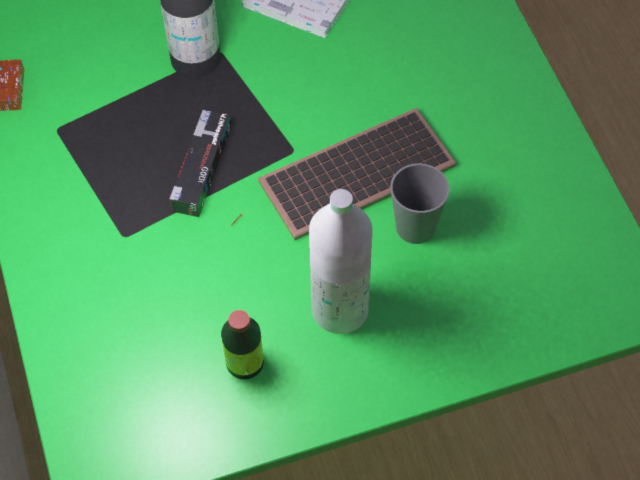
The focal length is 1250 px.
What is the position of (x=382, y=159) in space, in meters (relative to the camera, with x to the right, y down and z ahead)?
(0.103, -0.132, 2.051)

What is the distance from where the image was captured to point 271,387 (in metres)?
1.86

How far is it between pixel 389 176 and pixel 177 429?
54.2 cm

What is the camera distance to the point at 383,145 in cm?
206.7

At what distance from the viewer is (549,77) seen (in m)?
2.16

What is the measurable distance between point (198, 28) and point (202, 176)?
0.826 ft

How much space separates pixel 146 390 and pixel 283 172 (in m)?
0.43

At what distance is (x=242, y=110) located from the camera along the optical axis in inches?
83.72

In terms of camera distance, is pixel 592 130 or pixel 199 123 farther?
pixel 592 130

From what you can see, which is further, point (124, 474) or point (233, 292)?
point (233, 292)

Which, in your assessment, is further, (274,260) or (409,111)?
(409,111)

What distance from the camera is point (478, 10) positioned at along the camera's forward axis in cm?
223.9

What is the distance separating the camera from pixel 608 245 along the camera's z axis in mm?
1982

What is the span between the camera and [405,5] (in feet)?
7.37

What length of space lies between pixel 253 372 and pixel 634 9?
1.96 metres

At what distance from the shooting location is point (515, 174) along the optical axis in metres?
2.05

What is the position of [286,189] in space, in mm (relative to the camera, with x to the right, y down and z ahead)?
(-54, -82, 2024)

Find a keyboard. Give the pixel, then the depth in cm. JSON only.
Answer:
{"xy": [353, 169], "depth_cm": 204.2}

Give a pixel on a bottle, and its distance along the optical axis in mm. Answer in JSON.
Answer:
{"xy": [242, 345], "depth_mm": 1779}
